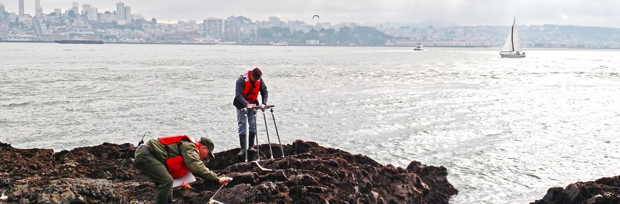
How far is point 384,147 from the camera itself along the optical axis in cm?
1760

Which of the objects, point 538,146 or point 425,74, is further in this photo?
point 425,74

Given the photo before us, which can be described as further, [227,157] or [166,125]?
[166,125]

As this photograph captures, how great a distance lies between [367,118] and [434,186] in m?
11.8

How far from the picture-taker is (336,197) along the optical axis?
9.05 m

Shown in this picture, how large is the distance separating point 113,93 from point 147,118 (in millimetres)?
9619

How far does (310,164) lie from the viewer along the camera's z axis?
10.2m

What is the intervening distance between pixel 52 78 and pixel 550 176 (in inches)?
1399

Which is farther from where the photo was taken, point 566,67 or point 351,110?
point 566,67

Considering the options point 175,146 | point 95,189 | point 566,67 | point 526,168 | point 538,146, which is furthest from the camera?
point 566,67

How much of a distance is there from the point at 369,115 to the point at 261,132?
6190mm

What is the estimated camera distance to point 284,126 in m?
21.7

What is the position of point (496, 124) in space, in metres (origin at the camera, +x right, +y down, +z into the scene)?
(6.18, 0.75, 22.79)

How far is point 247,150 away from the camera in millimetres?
11196

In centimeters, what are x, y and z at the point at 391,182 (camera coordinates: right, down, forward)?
(126, 124, 1071)

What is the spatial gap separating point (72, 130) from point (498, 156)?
1201 cm

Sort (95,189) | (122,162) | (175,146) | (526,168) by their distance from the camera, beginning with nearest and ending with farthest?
(175,146) < (95,189) < (122,162) < (526,168)

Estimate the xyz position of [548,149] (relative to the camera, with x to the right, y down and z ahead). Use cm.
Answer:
(620, 122, 1782)

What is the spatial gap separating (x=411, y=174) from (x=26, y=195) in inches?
229

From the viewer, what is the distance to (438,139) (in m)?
19.0

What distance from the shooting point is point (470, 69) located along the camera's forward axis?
6428 centimetres

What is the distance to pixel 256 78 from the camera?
436 inches

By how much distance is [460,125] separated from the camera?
2213 centimetres
